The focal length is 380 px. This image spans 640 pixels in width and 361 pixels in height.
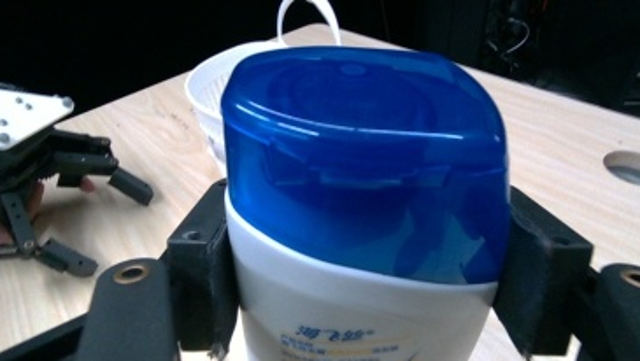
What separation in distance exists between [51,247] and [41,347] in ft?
0.891

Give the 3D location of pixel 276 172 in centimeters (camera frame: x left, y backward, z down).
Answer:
(0.7, -6.2, -0.1)

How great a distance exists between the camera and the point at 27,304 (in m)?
0.297

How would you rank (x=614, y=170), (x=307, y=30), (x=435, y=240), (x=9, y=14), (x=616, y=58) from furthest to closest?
(x=616, y=58) → (x=9, y=14) → (x=307, y=30) → (x=614, y=170) → (x=435, y=240)

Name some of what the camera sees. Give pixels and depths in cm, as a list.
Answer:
- bottle (337, 330): 7.1 cm

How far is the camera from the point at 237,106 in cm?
6.5

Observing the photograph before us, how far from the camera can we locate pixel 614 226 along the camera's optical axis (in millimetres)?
292

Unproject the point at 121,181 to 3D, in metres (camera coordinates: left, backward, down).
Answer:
(0.179, -0.345, 0.001)

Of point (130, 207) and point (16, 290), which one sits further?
point (130, 207)

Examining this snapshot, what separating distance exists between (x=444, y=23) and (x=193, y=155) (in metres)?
1.192

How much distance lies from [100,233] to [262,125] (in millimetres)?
347

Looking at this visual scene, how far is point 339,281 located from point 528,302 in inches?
1.49

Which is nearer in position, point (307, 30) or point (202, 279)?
point (202, 279)

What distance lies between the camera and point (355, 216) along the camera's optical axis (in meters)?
0.062

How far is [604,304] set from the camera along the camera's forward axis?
0.201ft

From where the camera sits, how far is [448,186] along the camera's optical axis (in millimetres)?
61

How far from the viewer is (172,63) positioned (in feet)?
3.323

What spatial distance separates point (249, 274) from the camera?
2.95 inches
